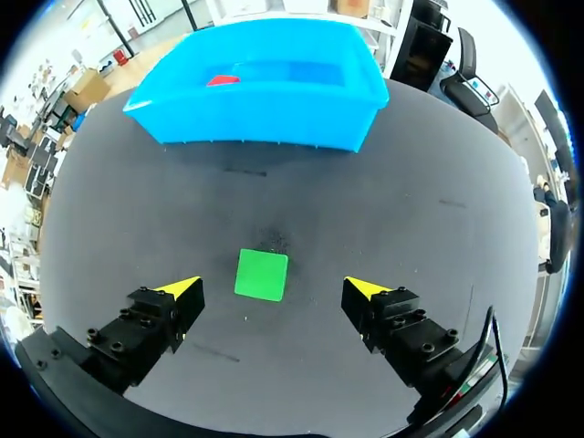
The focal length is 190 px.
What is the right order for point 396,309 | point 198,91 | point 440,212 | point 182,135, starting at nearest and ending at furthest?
point 396,309 < point 198,91 < point 440,212 < point 182,135

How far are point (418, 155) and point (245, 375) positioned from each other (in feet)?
0.840

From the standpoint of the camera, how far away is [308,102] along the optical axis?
113mm

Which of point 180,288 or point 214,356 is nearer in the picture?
point 180,288

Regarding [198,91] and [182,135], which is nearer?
[198,91]

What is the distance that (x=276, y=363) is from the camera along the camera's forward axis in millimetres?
115

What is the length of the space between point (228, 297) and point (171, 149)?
0.160 meters

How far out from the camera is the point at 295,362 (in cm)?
11.4

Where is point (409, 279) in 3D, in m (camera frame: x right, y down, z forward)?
(0.103, 0.054, 0.124)

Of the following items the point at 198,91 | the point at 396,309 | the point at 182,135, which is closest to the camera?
the point at 396,309

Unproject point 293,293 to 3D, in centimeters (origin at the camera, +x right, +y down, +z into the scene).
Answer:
(0.9, 5.8, 13.0)

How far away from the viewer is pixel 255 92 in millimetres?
109

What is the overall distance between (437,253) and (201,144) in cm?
24.5

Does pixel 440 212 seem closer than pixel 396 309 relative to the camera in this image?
No

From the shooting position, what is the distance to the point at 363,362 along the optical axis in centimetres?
10.8

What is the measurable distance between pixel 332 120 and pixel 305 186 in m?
0.056

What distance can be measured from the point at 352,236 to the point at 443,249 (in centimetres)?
9.4

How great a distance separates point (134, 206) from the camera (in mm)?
161

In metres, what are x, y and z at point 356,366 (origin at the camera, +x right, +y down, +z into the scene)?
(0.059, 0.122, 0.108)

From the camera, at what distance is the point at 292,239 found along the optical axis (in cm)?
14.1

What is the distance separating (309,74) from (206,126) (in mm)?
143

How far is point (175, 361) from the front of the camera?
117 mm

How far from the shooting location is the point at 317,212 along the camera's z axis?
0.145 m
